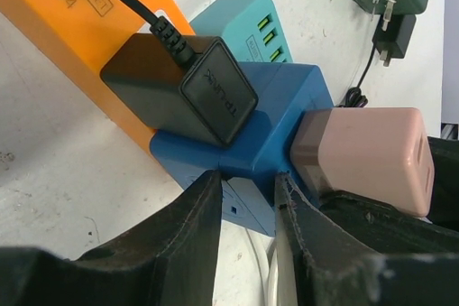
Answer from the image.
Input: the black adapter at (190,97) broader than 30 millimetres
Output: Yes.
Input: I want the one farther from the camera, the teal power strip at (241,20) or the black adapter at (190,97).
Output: teal power strip
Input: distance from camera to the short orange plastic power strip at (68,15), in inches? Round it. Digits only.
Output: 5
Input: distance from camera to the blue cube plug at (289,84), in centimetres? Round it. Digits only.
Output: 15
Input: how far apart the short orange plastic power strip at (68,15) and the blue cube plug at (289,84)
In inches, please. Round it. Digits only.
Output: 3
